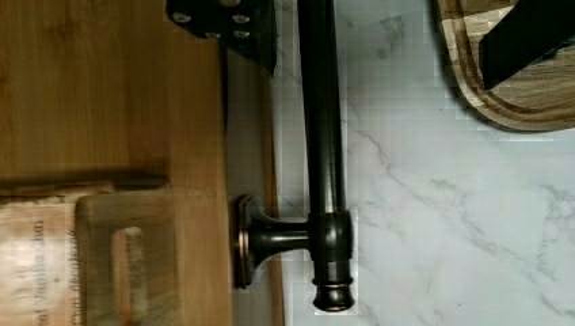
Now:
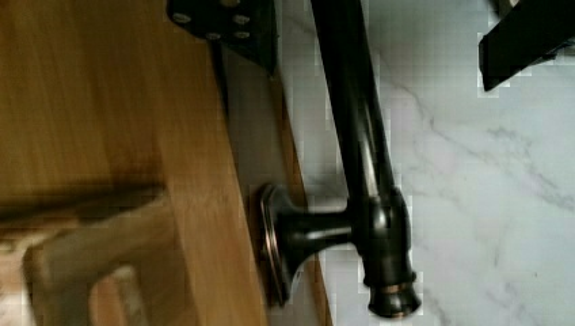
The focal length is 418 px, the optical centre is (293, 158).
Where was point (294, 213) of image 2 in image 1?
[266, 220]
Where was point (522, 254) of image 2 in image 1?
[451, 287]
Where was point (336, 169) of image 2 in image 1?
[304, 192]
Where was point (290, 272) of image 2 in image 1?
[255, 264]
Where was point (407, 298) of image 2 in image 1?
[344, 295]
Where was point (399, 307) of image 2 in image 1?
[336, 301]
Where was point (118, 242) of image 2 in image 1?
[134, 209]
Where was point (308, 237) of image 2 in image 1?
[273, 239]
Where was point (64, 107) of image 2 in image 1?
[103, 111]
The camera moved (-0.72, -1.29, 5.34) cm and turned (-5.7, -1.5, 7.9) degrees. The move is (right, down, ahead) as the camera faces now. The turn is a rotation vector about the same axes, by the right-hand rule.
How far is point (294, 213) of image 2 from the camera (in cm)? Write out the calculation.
In image 1: (266, 220)
Lens distortion: small
Without the rotation = (266, 220) rotated by (5.7, 1.5, -7.9) degrees = (283, 180)
Parallax in y = 180 - 213 = -33 px
Pixels from centre = 180 - 158 = 22 px
Depth = (focal length · move down - pixels from centre · move ahead) / parallax = (418 · (-1.29) - 22 · 5.34) / (-33) = (-539.22 - 117.48) / (-33) = -656.7 / (-33) = 19.9 cm
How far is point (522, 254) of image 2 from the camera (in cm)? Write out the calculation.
In image 1: (451, 287)
Lens distortion: small
Without the rotation = (451, 287) rotated by (5.7, 1.5, -7.9) degrees = (473, 221)
Parallax in x = 473 - 522 = -49 px
Pixels from centre = 473 - 293 = 180 px
Depth = (focal length · move right - pixels from centre · move ahead) / parallax = (418 · (-0.72) - 180 · 5.34) / (-49) = (-300.96 - 961.2) / (-49) = -1262.16 / (-49) = 25.8 cm
